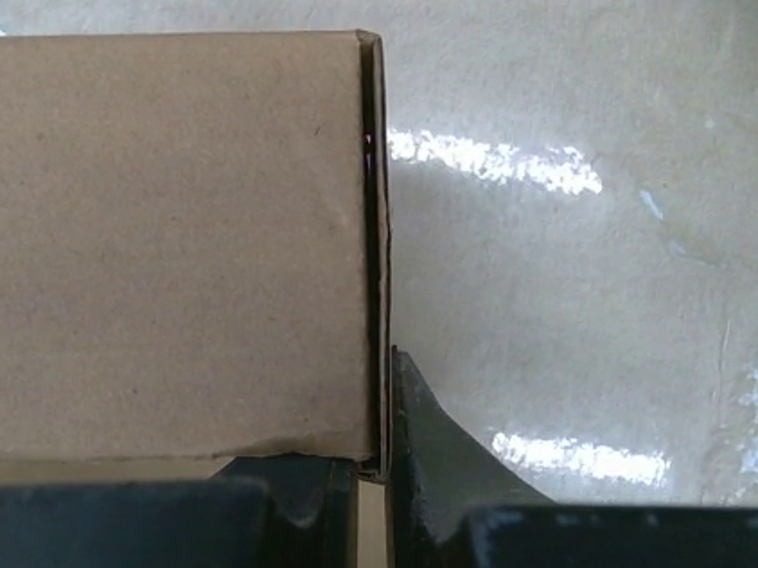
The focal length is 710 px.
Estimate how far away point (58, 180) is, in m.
0.092
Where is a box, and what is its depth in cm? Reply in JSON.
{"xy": [90, 247], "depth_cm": 9.1}
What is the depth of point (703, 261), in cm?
19.4
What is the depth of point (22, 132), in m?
0.093
